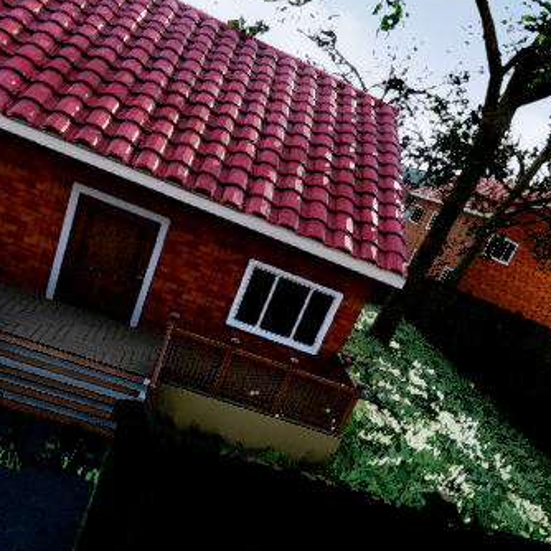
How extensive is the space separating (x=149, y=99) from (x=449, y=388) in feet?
45.1

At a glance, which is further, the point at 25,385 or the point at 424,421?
the point at 424,421

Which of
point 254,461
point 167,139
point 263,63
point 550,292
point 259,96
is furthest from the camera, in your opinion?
point 550,292

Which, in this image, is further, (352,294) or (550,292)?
(550,292)

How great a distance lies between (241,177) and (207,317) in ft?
8.99

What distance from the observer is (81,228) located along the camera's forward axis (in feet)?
32.7

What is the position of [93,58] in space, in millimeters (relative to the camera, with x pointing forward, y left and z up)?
(10722, 3391, 3904)

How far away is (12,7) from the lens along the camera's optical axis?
35.6ft

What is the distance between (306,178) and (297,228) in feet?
5.16

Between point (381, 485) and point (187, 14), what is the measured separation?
11.4 meters

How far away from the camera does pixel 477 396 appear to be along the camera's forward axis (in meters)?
19.0

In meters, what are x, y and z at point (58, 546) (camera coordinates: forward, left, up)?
(5.49, 2.45, -3.06)

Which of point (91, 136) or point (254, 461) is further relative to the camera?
point (91, 136)

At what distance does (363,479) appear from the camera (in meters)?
9.71

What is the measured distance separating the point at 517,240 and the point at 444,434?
23.5 metres

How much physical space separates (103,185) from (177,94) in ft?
8.05

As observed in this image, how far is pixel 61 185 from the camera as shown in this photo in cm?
974

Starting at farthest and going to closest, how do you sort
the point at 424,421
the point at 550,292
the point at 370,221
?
the point at 550,292 → the point at 424,421 → the point at 370,221

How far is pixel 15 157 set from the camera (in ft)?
31.4

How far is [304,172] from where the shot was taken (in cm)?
1103

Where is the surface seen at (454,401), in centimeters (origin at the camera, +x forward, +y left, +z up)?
(1709, -596, -423)

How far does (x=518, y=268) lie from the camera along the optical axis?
34.4 meters

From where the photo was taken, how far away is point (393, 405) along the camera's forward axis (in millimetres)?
14241
